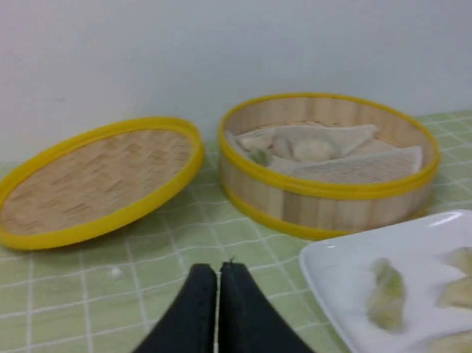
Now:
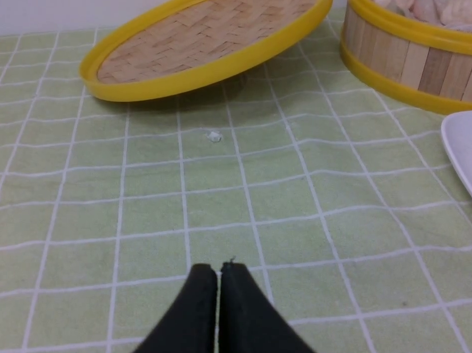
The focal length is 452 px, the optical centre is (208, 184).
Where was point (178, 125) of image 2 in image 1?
[81, 264]
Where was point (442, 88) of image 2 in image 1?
[300, 219]
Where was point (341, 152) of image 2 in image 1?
hidden
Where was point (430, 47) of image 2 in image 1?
[284, 190]
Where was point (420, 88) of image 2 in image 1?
[283, 219]
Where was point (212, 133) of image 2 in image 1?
[114, 270]
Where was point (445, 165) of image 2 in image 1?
[308, 289]
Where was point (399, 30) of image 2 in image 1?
[261, 176]
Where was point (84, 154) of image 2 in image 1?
out of view
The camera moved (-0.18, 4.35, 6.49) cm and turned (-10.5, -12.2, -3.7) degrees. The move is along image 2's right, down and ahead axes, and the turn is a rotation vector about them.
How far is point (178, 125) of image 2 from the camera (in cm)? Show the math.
Match in image 1: (81, 264)
Lens distortion: small
Without the rotation = (81, 264) rotated by (10.5, 12.2, 3.7) degrees = (180, 174)
Shift in y = 174 - 125 = 49 px
Pixels from centre = 174 - 184 = -10 px
Depth = (focal length · move down - pixels from centre · move ahead) / shift = (452 · 4.35 - (-10) · 6.49) / 49 = (1966.2 - (-64.9)) / 49 = 2031.1 / 49 = 41.5 cm
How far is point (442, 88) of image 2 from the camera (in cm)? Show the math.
Match in image 1: (300, 219)
Lens distortion: small
Without the rotation = (300, 219) rotated by (10.5, 12.2, 3.7) degrees = (407, 145)
Shift in y = 145 - 88 = 57 px
Pixels from centre = 145 - 184 = -39 px
Depth = (focal length · move down - pixels from centre · move ahead) / shift = (452 · 4.35 - (-39) · 6.49) / 57 = (1966.2 - (-253.11)) / 57 = 2219.31 / 57 = 38.9 cm
